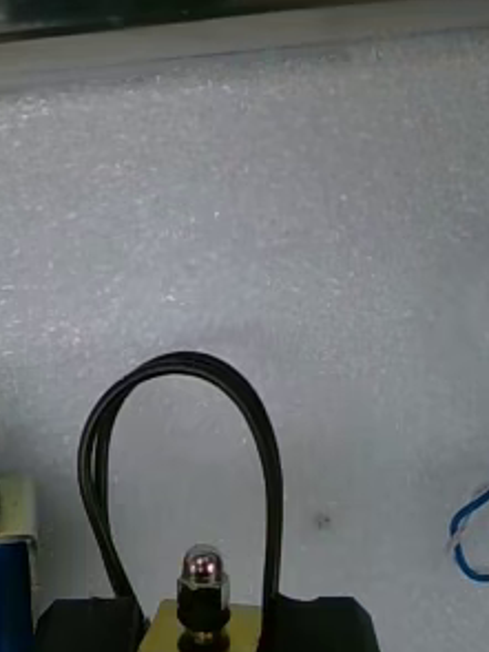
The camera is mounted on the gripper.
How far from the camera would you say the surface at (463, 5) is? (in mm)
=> 83 millimeters
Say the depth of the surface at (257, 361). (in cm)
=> 12.2 centimeters
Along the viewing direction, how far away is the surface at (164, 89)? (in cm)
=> 10.6 centimeters
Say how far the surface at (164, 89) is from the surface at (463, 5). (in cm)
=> 3.9 centimeters
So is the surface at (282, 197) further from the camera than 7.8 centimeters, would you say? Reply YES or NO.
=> YES
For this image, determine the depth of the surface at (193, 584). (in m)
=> 0.103 meters
